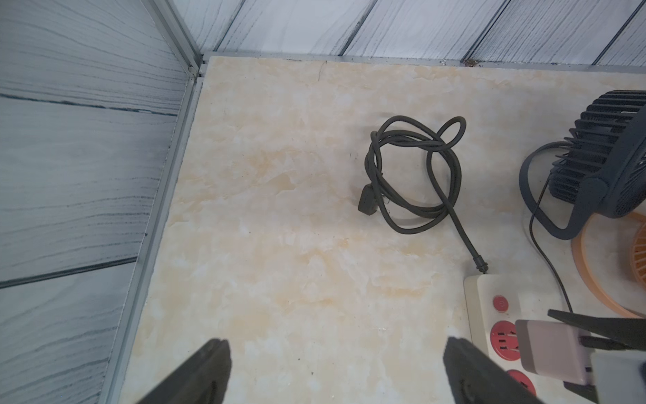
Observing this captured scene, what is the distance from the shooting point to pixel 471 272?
0.287 metres

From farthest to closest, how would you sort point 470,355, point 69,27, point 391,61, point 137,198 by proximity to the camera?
point 391,61 → point 137,198 → point 69,27 → point 470,355

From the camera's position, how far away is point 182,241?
0.309 meters

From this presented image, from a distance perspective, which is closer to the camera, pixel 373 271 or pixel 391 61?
pixel 373 271

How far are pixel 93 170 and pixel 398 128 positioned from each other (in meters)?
0.406

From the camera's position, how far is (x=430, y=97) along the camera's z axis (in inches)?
15.02

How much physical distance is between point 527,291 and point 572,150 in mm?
163

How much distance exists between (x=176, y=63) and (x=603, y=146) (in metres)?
0.575

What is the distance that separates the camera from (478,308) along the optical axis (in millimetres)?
255

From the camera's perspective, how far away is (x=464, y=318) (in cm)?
26.9

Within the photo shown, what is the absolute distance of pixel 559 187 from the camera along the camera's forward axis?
0.272 metres

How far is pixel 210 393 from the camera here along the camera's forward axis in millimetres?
78

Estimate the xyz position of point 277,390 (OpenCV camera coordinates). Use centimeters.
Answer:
(-5.0, 19.5, 24.9)

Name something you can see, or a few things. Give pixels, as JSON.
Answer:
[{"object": "thin black cord", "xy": [539, 249]}, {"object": "desk fan", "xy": [607, 152]}]

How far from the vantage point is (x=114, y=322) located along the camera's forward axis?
304 millimetres

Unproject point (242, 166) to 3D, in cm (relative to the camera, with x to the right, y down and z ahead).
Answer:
(-11.7, -4.7, 34.5)

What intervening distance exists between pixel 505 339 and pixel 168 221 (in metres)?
0.431

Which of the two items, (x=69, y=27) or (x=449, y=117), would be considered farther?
(x=449, y=117)
